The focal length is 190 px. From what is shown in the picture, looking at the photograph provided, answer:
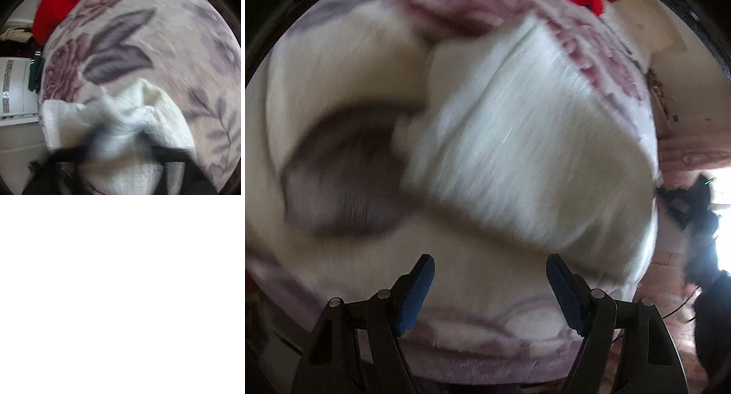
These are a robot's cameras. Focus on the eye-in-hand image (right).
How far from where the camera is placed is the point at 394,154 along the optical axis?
15.2 cm

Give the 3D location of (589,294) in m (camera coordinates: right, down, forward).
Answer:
(0.047, 0.040, 0.070)

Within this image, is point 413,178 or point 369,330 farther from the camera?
point 413,178

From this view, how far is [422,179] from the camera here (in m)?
0.160

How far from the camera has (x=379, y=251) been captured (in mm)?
151

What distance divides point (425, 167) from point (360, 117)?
0.284ft

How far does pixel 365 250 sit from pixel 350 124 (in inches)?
4.77

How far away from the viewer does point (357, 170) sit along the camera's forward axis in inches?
5.45

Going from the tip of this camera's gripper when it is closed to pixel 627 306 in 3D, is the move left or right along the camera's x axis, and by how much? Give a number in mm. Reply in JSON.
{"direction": "right", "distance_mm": 65}

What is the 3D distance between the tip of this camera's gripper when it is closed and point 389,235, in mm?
97

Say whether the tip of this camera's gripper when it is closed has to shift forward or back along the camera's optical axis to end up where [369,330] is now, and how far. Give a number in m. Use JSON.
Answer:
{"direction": "back", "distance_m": 0.086}

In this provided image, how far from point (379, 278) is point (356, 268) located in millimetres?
25

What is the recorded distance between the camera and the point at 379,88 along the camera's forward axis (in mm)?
134

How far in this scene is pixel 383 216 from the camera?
0.505ft

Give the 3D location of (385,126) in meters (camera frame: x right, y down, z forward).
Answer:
(-0.097, -0.077, 0.145)

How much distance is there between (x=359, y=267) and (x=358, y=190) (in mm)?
74

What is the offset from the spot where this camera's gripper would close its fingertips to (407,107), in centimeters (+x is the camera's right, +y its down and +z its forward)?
(-7.7, -12.9, 1.7)

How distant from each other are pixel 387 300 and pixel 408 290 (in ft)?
0.039

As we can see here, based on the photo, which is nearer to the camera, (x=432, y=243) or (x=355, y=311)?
(x=355, y=311)

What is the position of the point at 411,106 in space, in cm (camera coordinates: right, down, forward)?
(-7.4, -9.7, 14.9)

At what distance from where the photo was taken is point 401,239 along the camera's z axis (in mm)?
161

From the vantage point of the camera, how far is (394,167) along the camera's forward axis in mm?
154

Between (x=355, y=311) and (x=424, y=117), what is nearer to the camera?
(x=355, y=311)

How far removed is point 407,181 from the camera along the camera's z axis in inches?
6.16

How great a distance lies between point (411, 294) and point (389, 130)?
14.7cm
